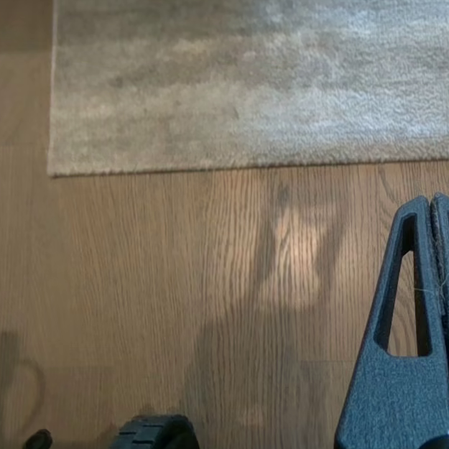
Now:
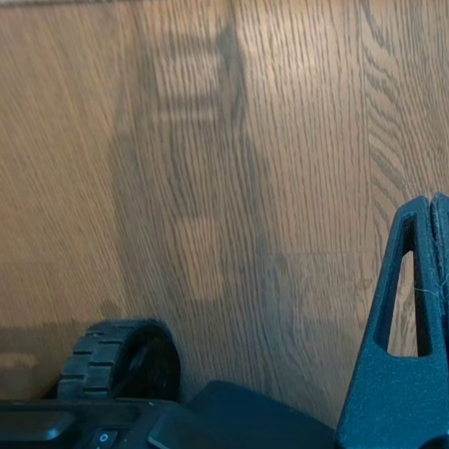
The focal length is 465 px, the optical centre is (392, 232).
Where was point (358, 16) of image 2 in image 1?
[377, 182]
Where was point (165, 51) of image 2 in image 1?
[240, 203]
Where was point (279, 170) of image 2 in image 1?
[311, 289]
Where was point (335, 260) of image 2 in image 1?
[350, 367]
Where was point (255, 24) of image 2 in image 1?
[306, 186]
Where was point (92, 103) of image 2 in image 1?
[179, 238]
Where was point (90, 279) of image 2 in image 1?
[138, 383]
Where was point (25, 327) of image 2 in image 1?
[65, 432]
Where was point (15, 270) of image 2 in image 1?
[76, 374]
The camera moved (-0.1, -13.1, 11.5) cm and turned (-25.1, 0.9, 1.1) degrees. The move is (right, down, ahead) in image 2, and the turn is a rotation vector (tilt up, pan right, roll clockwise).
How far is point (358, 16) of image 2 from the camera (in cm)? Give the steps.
In image 1: (377, 182)
Lens distortion: small
Without the rotation = (377, 182) rotated by (25.1, -0.9, -1.1) degrees = (363, -50)
Disparity in y = -50 - 16 = -66 px
Pixels from centre = -50 - 232 = -282 px
Depth = (focal length * move down - pixels from centre * move ahead) / disparity = (465 * (-13.1) - (-282) * 11.5) / (-66) = (-6091.5 - (-3243)) / (-66) = -2848.5 / (-66) = 43.2 cm
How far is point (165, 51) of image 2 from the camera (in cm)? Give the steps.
In image 1: (240, 203)
Lens distortion: small
Without the rotation = (240, 203) rotated by (25.1, -0.9, -1.1) degrees = (208, -19)
Disparity in y = -19 - 51 = -70 px
Pixels from centre = -19 - 232 = -251 px
Depth = (focal length * move down - pixels from centre * move ahead) / disparity = (465 * (-13.1) - (-251) * 11.5) / (-70) = (-6091.5 - (-2886.5)) / (-70) = -3205 / (-70) = 45.8 cm
